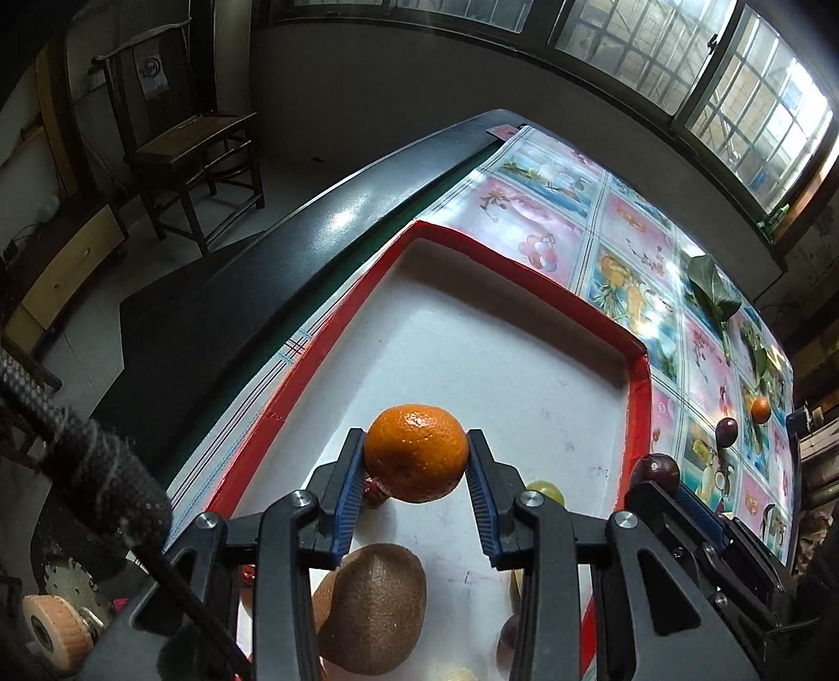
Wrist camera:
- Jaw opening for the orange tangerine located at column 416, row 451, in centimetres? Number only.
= 3.5
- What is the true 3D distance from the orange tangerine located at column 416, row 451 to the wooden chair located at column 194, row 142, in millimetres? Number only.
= 1226
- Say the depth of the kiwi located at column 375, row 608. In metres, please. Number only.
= 0.092
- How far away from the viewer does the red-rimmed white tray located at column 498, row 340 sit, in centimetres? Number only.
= 20.8
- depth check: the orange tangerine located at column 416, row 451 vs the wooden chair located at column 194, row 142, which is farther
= wooden chair
